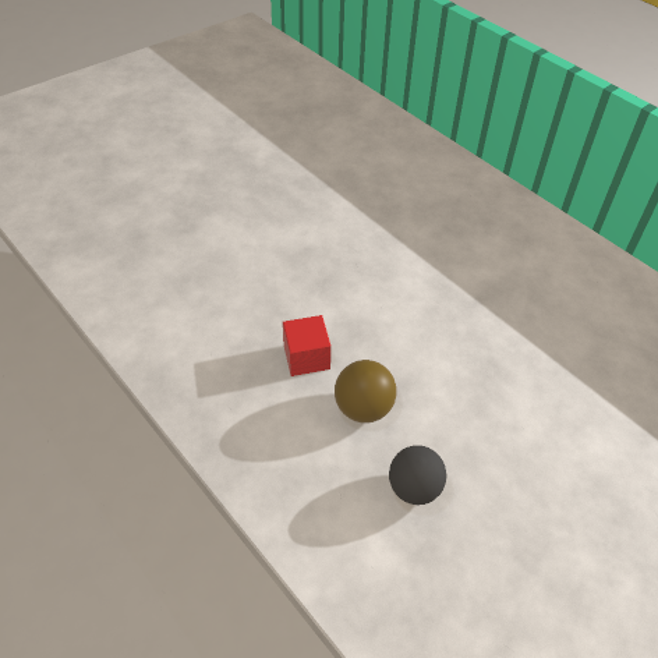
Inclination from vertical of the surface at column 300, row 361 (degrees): 0
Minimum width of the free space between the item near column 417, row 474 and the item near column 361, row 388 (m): 0.04
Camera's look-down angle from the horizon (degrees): 51
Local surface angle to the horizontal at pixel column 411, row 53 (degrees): 90
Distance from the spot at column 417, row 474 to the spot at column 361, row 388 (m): 0.10
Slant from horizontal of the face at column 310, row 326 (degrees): 0
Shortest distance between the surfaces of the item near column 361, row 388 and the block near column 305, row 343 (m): 0.03
